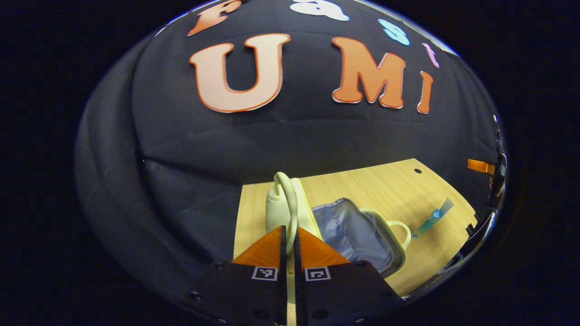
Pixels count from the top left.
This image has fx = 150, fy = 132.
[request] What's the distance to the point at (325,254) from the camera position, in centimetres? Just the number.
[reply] 8.5
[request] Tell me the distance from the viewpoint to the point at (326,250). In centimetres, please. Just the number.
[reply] 9.1
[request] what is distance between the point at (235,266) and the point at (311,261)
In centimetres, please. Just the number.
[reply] 5.0
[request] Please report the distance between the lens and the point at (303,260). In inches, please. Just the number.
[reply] 3.2
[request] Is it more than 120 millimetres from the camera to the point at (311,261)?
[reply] no
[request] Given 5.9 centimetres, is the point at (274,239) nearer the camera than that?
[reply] no
